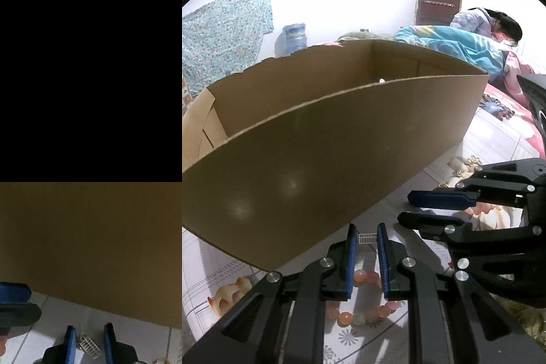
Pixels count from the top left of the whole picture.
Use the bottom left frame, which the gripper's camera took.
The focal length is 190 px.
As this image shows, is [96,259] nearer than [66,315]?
Yes

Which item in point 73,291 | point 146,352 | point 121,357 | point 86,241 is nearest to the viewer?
point 121,357

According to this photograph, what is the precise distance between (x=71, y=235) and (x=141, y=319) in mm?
93

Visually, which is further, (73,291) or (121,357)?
(73,291)

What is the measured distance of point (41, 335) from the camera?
150 millimetres

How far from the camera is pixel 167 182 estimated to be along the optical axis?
0.222 ft

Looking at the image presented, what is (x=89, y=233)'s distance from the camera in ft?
0.34

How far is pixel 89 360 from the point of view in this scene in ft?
0.44

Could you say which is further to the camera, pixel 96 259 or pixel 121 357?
pixel 96 259

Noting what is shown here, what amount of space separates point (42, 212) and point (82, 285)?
6.4 cm

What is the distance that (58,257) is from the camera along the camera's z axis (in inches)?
5.13

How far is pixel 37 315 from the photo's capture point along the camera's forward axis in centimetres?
14.5

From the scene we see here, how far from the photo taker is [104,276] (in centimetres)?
12.8

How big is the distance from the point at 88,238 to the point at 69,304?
81mm

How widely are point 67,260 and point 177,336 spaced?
108 millimetres

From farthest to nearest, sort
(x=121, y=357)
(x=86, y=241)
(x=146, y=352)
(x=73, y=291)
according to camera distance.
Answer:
(x=73, y=291) > (x=146, y=352) > (x=86, y=241) > (x=121, y=357)

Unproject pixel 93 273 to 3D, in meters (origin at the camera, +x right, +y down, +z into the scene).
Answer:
(0.002, 0.000, 0.129)

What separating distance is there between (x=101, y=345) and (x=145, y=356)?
0.116ft

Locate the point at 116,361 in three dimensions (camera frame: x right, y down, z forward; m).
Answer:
(0.012, 0.040, 0.080)

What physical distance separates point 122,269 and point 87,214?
4.1cm

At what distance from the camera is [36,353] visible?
13.9 cm

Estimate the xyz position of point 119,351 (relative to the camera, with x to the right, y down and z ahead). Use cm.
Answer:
(1.4, 3.8, 8.8)

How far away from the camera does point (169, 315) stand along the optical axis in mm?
135
